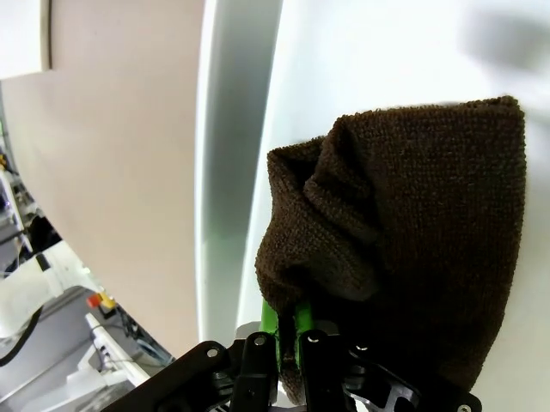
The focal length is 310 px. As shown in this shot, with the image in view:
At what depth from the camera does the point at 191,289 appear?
0.241 metres

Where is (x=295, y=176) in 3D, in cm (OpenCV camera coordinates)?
(0.7, -1.3, 11.6)

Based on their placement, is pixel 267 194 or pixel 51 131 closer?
pixel 267 194

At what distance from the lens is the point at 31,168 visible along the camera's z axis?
0.479 m

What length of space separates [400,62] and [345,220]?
0.057m

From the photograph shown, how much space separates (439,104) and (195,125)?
12.0cm

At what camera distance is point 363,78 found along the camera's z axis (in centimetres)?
10.0

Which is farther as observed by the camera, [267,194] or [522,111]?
[267,194]

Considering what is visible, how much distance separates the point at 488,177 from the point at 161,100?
16.7cm

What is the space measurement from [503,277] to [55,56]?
1.281ft

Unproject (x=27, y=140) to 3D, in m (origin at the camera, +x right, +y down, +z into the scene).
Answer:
(-0.449, -0.130, 0.431)

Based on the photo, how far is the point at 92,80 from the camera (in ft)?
0.687

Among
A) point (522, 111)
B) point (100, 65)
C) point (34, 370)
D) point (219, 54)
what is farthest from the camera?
point (34, 370)

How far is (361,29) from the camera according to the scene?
93 mm

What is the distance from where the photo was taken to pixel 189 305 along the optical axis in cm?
25.8

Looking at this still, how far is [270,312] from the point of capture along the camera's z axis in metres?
0.120

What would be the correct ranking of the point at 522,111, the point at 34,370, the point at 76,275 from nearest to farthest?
the point at 522,111
the point at 76,275
the point at 34,370

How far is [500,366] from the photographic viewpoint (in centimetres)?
10.9

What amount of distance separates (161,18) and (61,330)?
350.7cm

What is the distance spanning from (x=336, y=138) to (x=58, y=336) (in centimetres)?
357.2

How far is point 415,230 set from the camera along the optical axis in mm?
94

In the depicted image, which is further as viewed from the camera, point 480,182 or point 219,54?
point 219,54

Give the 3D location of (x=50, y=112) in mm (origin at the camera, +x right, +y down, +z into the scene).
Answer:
(-274, -122, 300)
